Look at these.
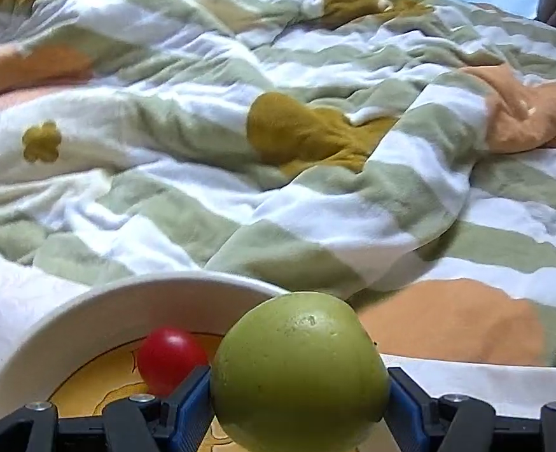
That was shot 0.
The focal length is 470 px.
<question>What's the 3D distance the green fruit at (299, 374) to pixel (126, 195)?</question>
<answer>19.3 inches</answer>
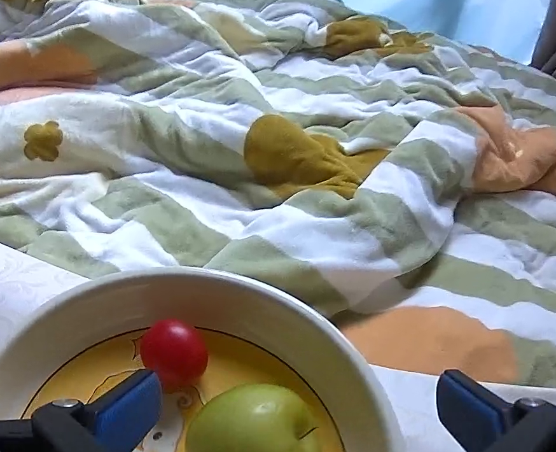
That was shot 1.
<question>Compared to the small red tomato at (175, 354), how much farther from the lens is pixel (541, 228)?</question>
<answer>15.1 inches</answer>
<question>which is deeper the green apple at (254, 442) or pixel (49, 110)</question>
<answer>Pixel (49, 110)</answer>
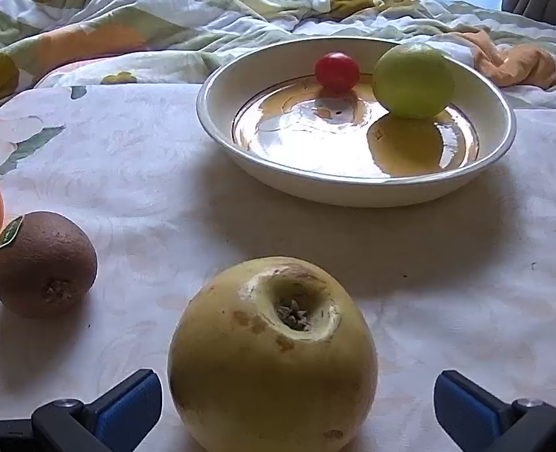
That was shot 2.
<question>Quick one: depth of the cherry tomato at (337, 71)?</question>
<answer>12.8 inches</answer>
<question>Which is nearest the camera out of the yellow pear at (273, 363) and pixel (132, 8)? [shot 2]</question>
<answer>The yellow pear at (273, 363)</answer>
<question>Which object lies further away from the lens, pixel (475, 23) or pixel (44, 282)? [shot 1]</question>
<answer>Pixel (475, 23)</answer>
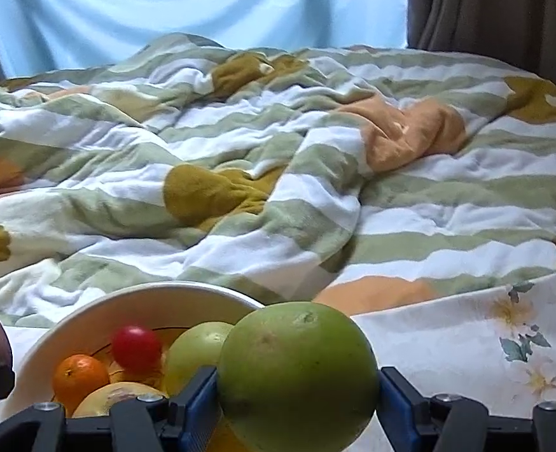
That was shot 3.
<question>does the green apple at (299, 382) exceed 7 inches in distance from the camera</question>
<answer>Nope</answer>
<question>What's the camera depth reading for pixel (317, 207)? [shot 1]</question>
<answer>19.5 inches</answer>
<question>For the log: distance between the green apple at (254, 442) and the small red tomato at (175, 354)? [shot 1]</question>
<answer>2.6 inches</answer>
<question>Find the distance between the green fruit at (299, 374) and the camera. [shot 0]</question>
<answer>4.3 inches</answer>
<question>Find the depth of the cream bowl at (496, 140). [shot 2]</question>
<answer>10.0 inches</answer>
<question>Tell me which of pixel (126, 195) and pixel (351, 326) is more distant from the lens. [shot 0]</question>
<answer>Pixel (126, 195)</answer>
